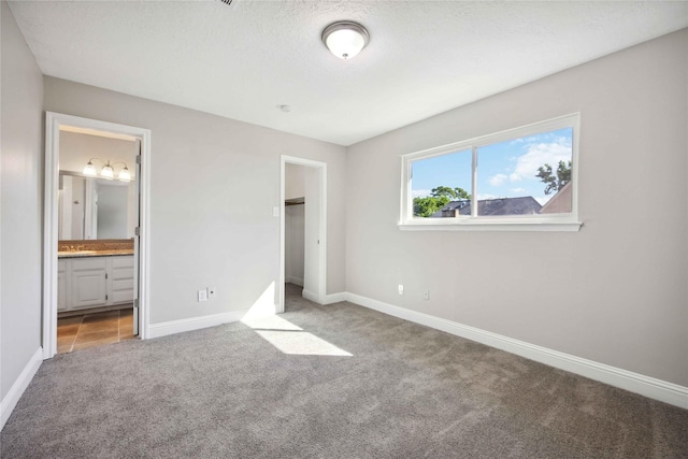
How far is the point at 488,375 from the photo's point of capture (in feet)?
7.85

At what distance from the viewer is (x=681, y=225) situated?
199 centimetres

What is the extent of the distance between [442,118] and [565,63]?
48.2 inches

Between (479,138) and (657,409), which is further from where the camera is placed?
(479,138)

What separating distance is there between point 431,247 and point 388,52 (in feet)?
6.98

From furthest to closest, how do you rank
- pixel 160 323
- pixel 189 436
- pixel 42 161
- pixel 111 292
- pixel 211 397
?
pixel 111 292, pixel 160 323, pixel 42 161, pixel 211 397, pixel 189 436

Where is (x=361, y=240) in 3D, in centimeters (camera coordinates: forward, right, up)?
(455, 27, -16)

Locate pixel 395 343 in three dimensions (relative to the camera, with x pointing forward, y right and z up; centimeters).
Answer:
(305, 51, -115)

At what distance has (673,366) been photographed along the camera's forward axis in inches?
79.5

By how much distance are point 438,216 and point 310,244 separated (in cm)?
216

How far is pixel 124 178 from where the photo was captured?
4578mm

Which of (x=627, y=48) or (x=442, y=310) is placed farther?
(x=442, y=310)

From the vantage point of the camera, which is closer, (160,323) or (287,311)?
(160,323)

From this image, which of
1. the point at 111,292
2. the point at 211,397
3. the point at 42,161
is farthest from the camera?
the point at 111,292

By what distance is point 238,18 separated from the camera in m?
1.95

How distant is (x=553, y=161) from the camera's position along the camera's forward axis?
2.65m

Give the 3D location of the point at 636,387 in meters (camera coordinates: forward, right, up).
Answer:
(2.15, 2.08, -1.12)

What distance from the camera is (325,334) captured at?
328cm

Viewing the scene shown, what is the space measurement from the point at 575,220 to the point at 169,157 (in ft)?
12.8

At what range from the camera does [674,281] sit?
2014 millimetres

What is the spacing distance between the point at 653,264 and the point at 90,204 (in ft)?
20.4

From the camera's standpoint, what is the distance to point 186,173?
11.0 feet

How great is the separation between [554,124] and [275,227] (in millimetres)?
3194
